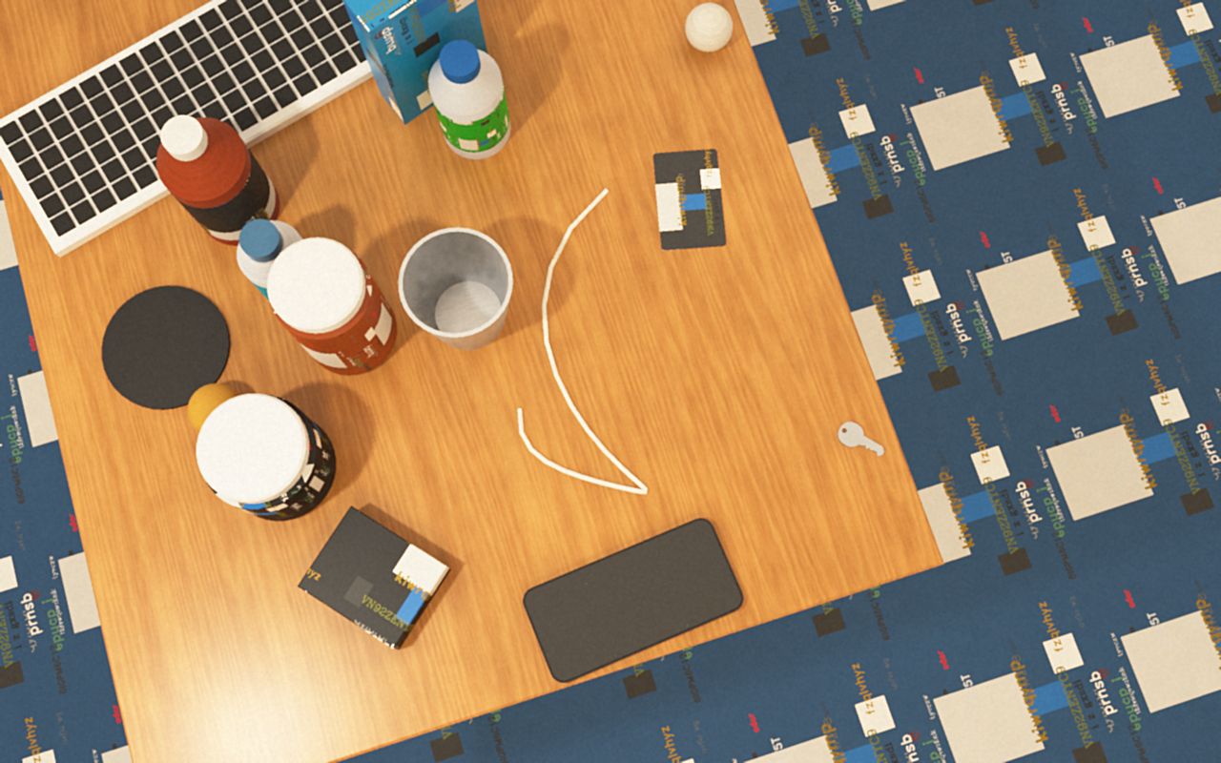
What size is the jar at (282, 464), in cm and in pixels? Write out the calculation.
Real size ≈ 11.2 cm
Opposite edges: (203, 424), (330, 488)
Apparent size = √((330 − 203)² + (488 − 424)²) = 142 px
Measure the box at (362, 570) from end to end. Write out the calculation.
Real size ≈ 9.1 cm
Opposite edges: (324, 545), (423, 610)
Apparent size = √((423 − 324)² + (610 − 545)²) = 118 px
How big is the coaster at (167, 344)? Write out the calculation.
Real size ≈ 10.2 cm
Opposite edges: (113, 386), (216, 307)
Apparent size = √((216 − 113)² + (386 − 307)²) = 130 px
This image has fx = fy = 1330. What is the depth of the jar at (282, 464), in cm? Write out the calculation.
Distance from the camera = focal length × real size ÷ apparent size = 1330 × 11.2 ÷ 142 = 104.9 cm
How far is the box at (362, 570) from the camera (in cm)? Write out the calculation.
Distance from the camera = focal length × real size ÷ apparent size = 1330 × 9.1 ÷ 118 = 102.6 cm
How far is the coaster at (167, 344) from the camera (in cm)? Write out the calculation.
Distance from the camera = focal length × real size ÷ apparent size = 1330 × 10.2 ÷ 130 = 104.4 cm
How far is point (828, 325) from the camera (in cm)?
108.1
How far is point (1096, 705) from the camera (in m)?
1.89
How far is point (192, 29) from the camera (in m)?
1.12
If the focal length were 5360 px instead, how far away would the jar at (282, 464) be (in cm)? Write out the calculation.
Distance from the camera = focal length × real size ÷ apparent size = 5360 × 11.2 ÷ 142 = 422.8 cm
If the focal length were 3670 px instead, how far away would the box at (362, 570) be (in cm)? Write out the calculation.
Distance from the camera = focal length × real size ÷ apparent size = 3670 × 9.1 ÷ 118 = 283.0 cm
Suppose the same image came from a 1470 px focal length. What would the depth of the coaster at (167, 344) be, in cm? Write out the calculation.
Distance from the camera = focal length × real size ÷ apparent size = 1470 × 10.2 ÷ 130 = 115.3 cm
